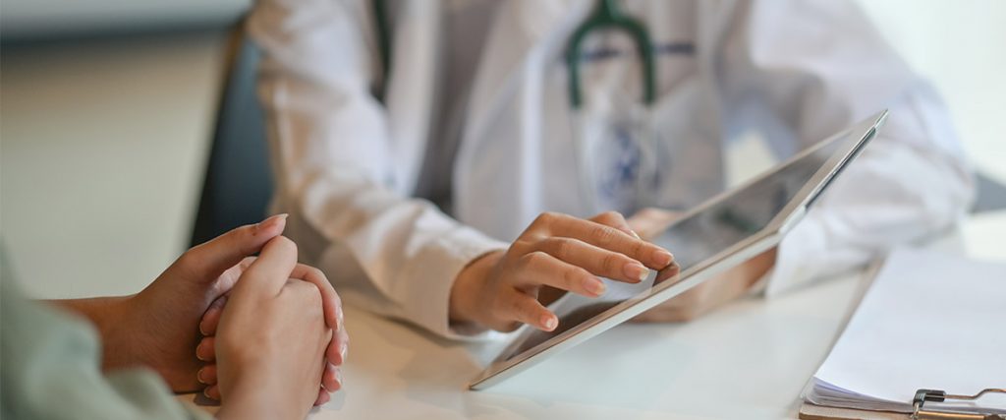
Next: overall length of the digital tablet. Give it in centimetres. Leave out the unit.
27.5
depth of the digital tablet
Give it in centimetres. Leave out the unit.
93.2
